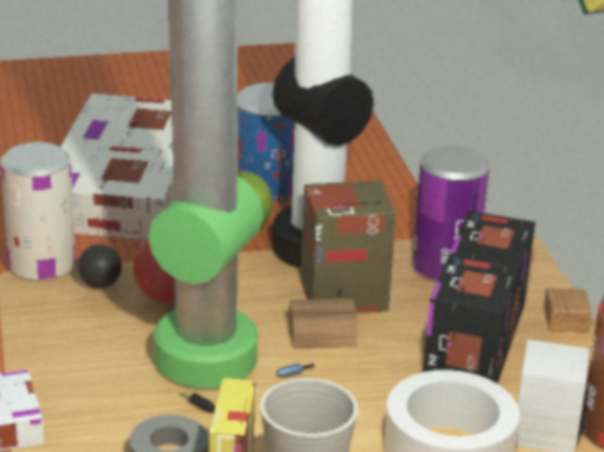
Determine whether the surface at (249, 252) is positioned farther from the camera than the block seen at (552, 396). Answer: Yep
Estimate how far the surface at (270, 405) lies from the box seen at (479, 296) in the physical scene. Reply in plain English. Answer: I'd say 0.8 feet.
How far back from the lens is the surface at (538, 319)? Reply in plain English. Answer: It's 4.8 feet away.
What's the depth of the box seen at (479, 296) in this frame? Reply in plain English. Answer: About 4.4 feet from the camera.
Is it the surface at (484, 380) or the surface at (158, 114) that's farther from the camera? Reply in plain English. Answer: It would be the surface at (158, 114).
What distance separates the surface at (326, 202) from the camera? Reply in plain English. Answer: 4.7 feet from the camera.
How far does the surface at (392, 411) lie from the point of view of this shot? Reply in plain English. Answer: The camera is 4.1 feet from the surface at (392, 411).
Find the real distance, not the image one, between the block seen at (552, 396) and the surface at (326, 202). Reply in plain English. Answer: Somewhere around 1.0 feet.
